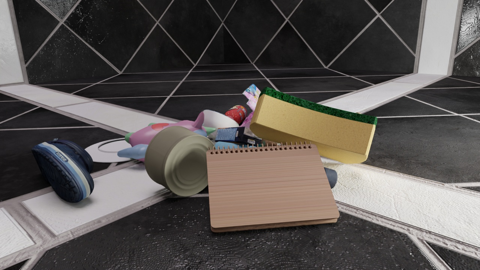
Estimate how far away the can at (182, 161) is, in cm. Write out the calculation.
Edges: (179, 126), (179, 196)
Actual size ≈ 14.0 cm
Size in the image = 196 - 126 = 70 px
Focal length ≈ 340 px
Distance = focal length × actual size / size in the image = 340 × 14.0 / 70 = 68.0 cm
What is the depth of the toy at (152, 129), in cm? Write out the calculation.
Edges: (117, 154), (203, 120)
Actual size ≈ 23.2 cm
Size in the image = √((203 - 117)² + (154 - 120)²) = 92 px
Distance = focal length × actual size / size in the image = 340 × 23.2 / 92 = 85.7 cm
